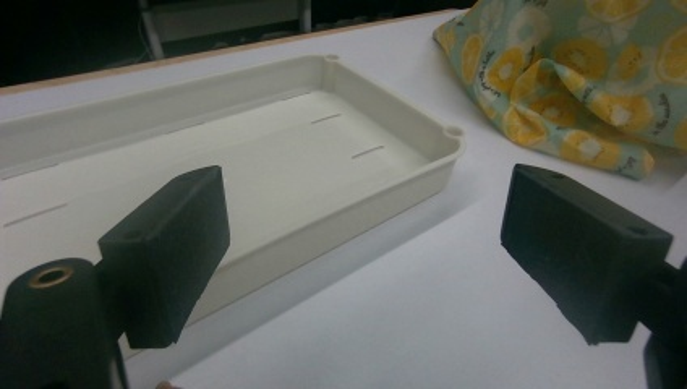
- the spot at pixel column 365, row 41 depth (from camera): 51.2 centimeters
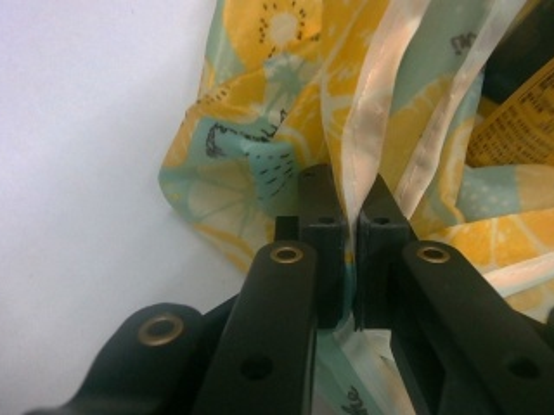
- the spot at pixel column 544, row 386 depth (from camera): 4.3 centimeters
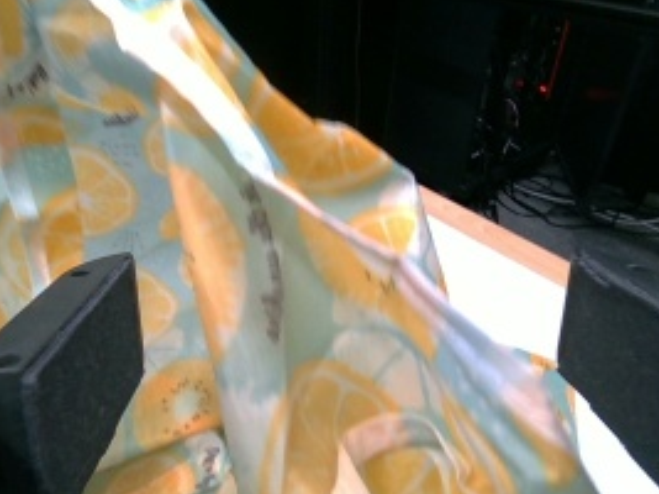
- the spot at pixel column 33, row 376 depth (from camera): 6.0 centimeters
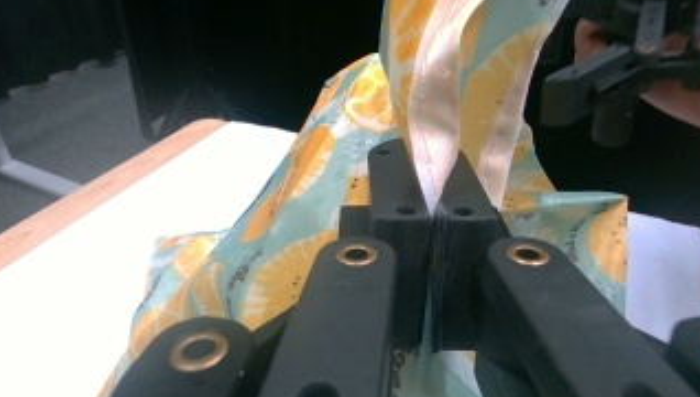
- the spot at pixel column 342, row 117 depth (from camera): 16.8 centimeters
